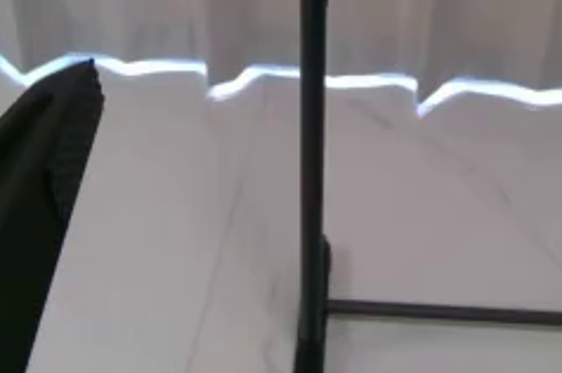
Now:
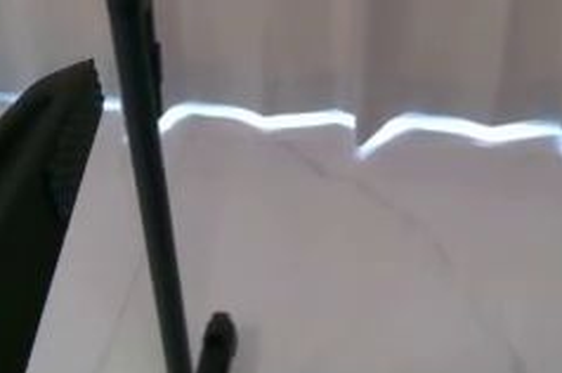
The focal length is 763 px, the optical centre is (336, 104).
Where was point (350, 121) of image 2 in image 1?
[411, 83]
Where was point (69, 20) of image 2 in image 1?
out of view
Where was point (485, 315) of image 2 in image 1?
[545, 244]
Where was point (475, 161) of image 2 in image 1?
[523, 121]
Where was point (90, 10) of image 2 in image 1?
out of view
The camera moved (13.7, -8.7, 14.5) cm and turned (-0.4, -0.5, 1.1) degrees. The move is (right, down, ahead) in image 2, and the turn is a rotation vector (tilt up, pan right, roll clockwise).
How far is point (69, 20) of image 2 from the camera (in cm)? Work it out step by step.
Match in image 1: out of view, so can't triangulate
Depth ≈ 135.8 cm
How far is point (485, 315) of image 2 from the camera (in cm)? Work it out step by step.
Match in image 1: (545, 244)
Lens distortion: small
With the camera's turn undone = (545, 244) rotated by (0.4, 0.5, -1.1) degrees = (555, 235)
Shift in y = 235 - 315 = -80 px
Pixels from centre = 235 - 104 = 131 px
Depth = (focal length × move down - pixels from centre × move ahead) / shift = (763 × (-8.7) - 131 × 14.5) / (-80) = (-6638.1 - 1899.5) / (-80) = -8537.6 / (-80) = 106.7 cm
